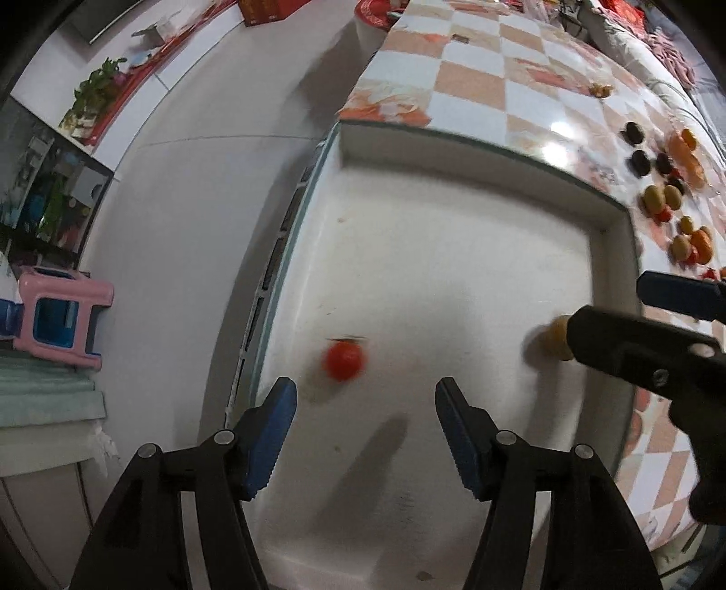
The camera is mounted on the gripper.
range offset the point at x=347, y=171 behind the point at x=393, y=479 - 34 mm.
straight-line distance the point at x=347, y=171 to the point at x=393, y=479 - 189 mm.
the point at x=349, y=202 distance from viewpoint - 165 mm.
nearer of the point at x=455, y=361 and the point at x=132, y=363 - The point at x=455, y=361.
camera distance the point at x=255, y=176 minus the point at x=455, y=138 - 690 mm.
